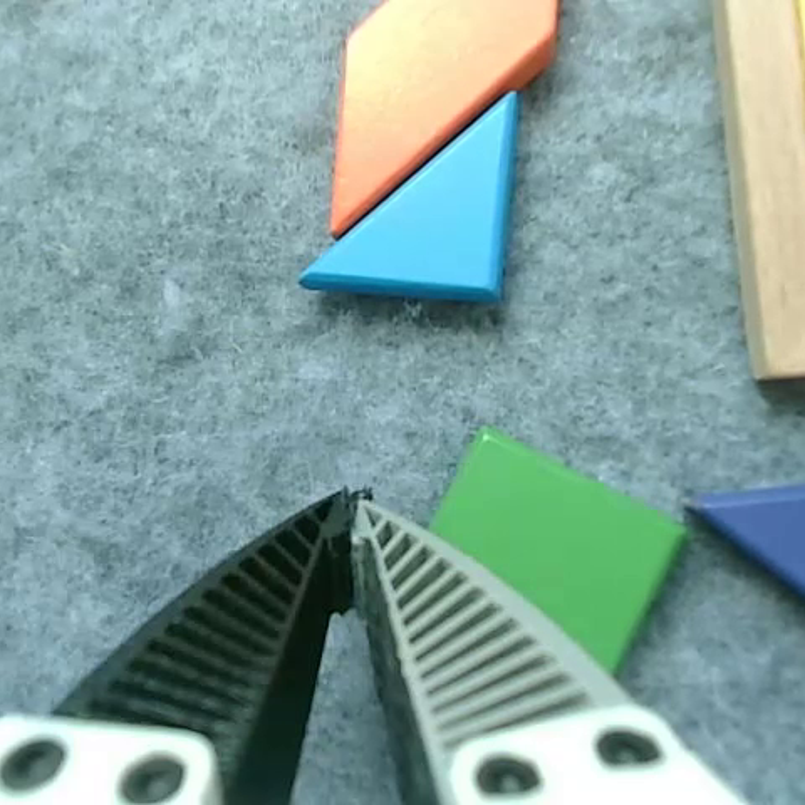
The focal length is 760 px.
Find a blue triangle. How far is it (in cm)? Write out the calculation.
Pixel: (433, 242)
Edges: (405, 184), (500, 294)
Size in the image = √((500 − 405)² + (294 − 184)²) = 145 px
Physical size ≈ 2.5 cm
Depth = focal length × physical size / size in the image = 760 × 2.5 / 145 = 13.1 cm
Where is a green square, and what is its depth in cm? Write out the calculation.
Pixel: (586, 552)
Edges: (446, 493), (650, 599)
Size in the image = √((650 − 446)² + (599 − 493)²) = 230 px
Physical size ≈ 3.5 cm
Depth = focal length × physical size / size in the image = 760 × 3.5 / 230 = 11.6 cm
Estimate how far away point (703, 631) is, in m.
0.122
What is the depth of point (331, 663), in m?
0.134
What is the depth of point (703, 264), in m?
0.125
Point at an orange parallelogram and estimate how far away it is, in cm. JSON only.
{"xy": [430, 62], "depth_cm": 12.7}
